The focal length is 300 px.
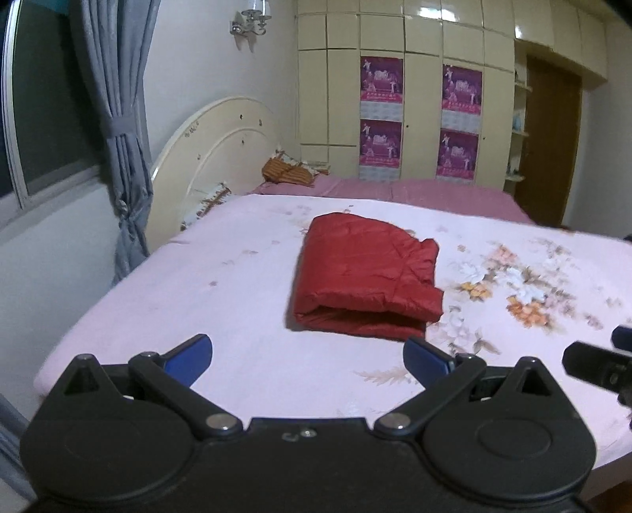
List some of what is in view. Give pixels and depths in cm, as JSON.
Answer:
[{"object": "red jacket", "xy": [365, 276], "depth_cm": 43.3}]

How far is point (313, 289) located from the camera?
0.415 metres

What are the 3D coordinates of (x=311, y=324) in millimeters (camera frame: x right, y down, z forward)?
(1, 78, 428)

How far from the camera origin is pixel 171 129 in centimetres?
102.9

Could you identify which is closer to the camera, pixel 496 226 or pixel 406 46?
pixel 496 226

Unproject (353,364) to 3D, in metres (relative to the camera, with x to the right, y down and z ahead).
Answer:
(0.057, 0.125, 0.379)

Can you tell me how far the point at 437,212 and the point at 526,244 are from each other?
309mm

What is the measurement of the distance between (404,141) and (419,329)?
7.886 feet

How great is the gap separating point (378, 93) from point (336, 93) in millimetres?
367

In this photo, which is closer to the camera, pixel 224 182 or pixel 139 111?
pixel 139 111

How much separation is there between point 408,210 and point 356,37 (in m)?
2.095

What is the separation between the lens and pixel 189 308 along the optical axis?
0.477 metres

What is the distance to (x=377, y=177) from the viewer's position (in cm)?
257.2

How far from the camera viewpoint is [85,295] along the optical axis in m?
0.751

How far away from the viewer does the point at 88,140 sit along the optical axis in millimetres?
658

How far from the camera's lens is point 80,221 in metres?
0.707

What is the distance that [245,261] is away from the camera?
61.2cm

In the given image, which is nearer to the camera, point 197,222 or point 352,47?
point 197,222
